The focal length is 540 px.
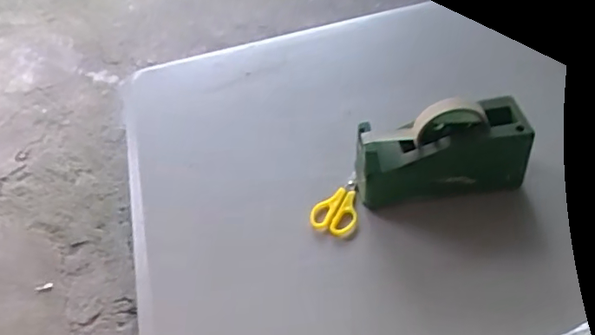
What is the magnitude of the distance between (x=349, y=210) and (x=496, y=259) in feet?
0.637

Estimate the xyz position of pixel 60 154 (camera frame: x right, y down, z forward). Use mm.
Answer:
(-1005, -57, 2297)

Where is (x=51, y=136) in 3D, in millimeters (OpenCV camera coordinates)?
(-1100, -138, 2426)

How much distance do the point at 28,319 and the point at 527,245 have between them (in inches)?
56.67

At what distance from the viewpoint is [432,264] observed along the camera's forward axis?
68.6 centimetres

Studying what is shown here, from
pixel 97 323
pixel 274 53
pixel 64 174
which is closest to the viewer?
pixel 274 53

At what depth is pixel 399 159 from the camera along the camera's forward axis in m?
0.658

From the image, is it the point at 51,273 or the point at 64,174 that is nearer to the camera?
the point at 51,273

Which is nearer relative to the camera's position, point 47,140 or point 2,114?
point 47,140

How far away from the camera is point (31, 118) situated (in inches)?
98.64

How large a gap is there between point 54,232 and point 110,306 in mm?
432

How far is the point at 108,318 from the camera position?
61.46 inches

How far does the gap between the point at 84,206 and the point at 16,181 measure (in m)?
0.377

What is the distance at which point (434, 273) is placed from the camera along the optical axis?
0.689m

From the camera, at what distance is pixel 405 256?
67.8 cm

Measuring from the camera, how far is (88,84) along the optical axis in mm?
2579

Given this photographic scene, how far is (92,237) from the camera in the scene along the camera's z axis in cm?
185.0

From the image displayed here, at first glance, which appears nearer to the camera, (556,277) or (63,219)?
(556,277)

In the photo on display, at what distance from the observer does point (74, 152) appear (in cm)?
227.7

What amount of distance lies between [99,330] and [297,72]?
1035mm

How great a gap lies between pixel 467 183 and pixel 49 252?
1530 millimetres

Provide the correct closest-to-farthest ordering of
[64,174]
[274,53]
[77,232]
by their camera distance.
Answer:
[274,53], [77,232], [64,174]

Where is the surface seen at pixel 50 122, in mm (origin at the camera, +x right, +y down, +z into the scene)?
(-1118, -202, 2457)
